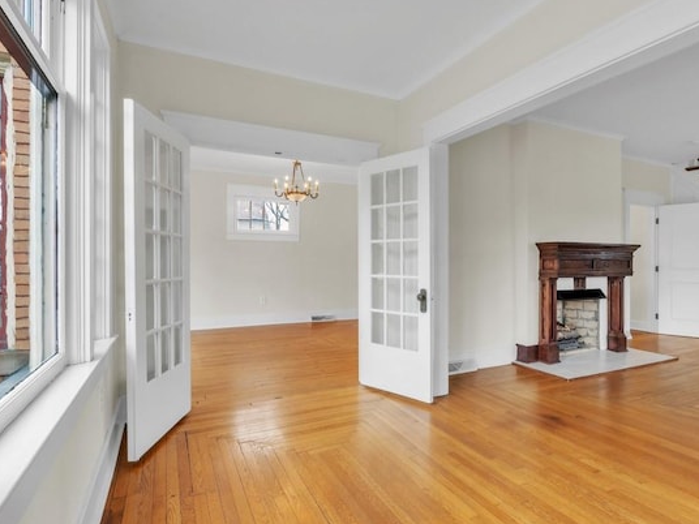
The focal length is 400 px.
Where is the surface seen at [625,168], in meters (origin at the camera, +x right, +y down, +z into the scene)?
(4.24, -1.43, 6.01)

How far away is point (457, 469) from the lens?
2.22 meters

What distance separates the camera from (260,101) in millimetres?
3387

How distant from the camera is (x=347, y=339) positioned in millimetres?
5854

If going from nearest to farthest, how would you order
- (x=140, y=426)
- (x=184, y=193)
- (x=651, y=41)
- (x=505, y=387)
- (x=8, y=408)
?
1. (x=8, y=408)
2. (x=651, y=41)
3. (x=140, y=426)
4. (x=184, y=193)
5. (x=505, y=387)

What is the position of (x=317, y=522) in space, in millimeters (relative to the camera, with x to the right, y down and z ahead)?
(-139, 1161, 1814)

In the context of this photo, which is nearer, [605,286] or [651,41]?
[651,41]

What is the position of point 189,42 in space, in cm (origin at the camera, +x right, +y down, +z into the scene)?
(-116, -160, 302)

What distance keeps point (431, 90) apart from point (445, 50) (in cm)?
41

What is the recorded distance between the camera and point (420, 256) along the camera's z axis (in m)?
3.28

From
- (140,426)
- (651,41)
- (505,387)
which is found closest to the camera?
(651,41)

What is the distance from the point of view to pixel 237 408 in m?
3.19

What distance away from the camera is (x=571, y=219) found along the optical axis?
15.4ft

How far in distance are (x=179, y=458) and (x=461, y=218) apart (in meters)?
3.19

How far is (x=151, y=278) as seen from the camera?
2.62 metres

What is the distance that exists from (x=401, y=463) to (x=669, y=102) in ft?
14.3

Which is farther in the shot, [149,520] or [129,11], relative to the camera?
[129,11]

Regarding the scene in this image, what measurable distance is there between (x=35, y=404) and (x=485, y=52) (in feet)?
10.4

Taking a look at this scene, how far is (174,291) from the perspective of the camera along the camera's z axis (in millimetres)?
2891

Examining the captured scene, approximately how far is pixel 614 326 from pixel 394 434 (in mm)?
3740

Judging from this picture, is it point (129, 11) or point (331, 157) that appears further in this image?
point (331, 157)

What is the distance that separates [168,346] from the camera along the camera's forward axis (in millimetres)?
2812

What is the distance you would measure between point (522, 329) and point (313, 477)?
3091mm
